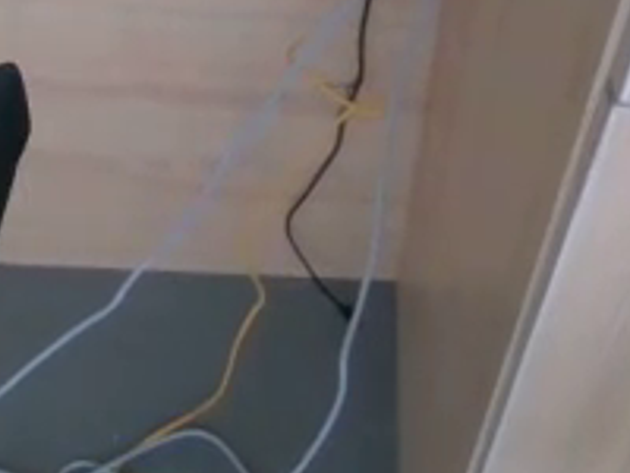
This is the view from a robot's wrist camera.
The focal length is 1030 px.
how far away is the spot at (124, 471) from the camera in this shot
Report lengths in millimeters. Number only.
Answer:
1176
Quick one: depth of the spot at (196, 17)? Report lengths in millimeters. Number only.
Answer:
1007
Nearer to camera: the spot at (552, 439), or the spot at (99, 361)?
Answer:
spot at (552, 439)
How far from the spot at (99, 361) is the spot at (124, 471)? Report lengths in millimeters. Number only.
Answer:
137
